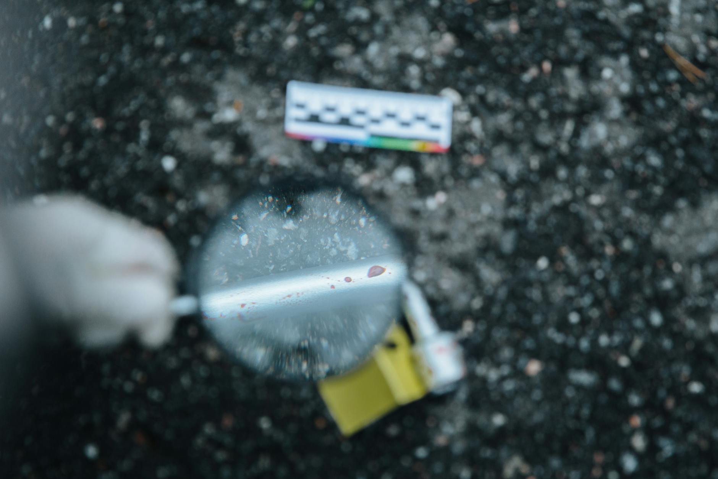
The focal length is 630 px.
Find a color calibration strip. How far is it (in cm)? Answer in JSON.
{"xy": [367, 117], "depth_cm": 39.9}
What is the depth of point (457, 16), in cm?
41.5
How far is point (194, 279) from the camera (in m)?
0.392
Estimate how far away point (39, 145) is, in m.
0.398
